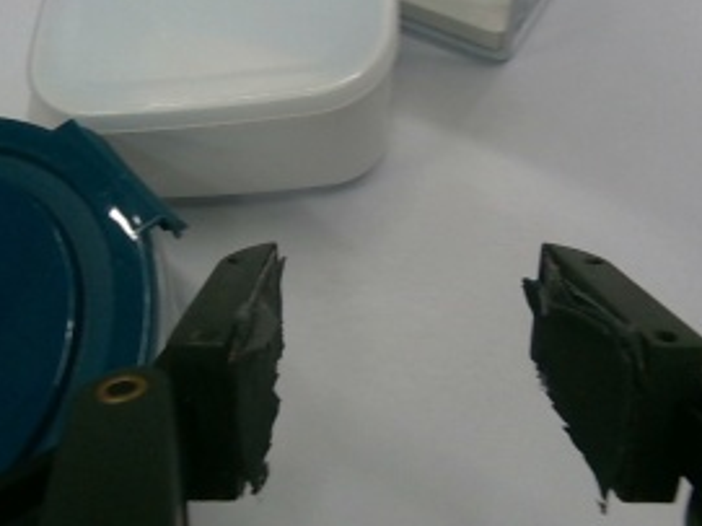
Looking through the camera, the white bowl at (213, 63) is about 0.177 m away.
The distance between the lens and the spot at pixel (325, 190) is 0.229 m.
The distance of the spot at pixel (143, 229) from the white bowl at (213, 63) is about 0.060 m.
With the spot at pixel (6, 226) set to zero depth, the spot at pixel (172, 53) sits at 0.024 m.
The estimated depth of the spot at pixel (47, 418) from the camera is 0.134 m.
The z-distance from the camera to the spot at pixel (143, 229) is 0.152 m.
The camera sees the spot at pixel (594, 387) at a depth of 0.081 m.
